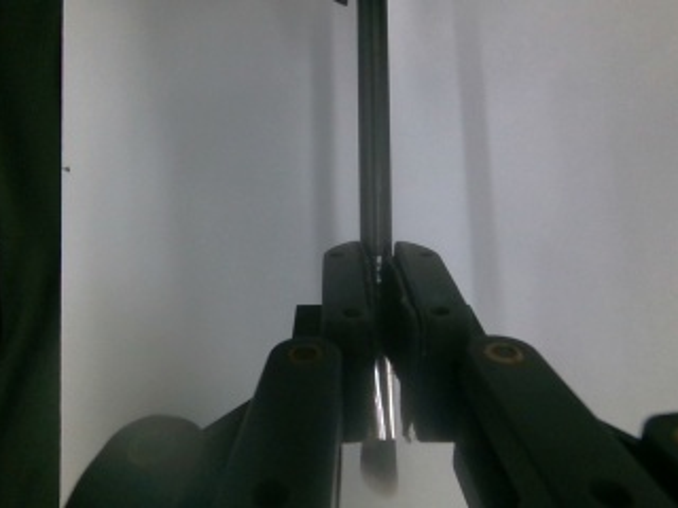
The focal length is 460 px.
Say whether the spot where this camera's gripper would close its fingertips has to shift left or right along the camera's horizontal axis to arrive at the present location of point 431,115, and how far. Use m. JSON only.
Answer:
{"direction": "right", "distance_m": 0.025}

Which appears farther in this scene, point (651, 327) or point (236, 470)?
point (651, 327)

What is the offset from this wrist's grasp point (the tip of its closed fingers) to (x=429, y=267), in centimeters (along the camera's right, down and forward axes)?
(0.9, -0.4, -2.0)

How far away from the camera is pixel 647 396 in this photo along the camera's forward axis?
16.9cm

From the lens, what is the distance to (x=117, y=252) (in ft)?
0.581

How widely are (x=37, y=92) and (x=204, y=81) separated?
14.8cm

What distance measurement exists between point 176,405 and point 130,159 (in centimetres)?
9.6

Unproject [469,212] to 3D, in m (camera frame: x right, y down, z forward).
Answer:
(0.048, -0.015, 0.170)

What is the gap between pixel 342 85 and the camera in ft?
0.560

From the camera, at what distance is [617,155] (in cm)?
16.7

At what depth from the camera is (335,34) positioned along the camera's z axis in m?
0.170

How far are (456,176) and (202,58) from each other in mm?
106

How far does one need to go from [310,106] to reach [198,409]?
123 millimetres

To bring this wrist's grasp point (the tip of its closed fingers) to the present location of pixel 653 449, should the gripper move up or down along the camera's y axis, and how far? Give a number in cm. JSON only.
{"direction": "down", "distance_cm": 1.8}

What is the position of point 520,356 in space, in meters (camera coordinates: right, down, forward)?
(0.027, 0.016, 0.070)

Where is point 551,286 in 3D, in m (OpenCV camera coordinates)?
(0.078, 0.012, 0.169)

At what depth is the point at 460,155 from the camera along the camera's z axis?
0.555ft

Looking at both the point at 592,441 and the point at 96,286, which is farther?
the point at 96,286

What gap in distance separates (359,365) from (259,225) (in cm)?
10.5

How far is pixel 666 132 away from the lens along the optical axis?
166 millimetres

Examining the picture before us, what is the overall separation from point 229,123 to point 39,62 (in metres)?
0.164

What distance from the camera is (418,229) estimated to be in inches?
6.73

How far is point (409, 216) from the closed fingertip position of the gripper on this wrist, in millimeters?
64

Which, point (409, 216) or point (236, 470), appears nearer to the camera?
point (236, 470)

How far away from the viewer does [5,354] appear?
257 mm
